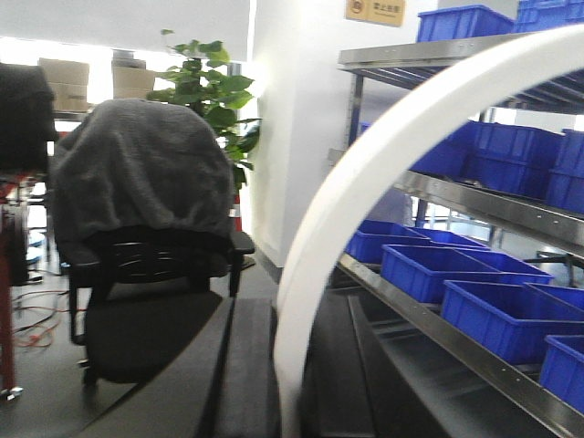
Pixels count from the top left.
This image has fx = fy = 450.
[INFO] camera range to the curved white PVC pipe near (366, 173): 77 millimeters
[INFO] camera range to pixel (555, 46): 73 millimeters
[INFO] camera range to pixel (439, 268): 2227 millimeters
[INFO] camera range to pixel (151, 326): 1484 millimeters
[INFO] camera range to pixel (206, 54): 2700 millimeters
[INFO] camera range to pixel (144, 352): 1338 millimeters
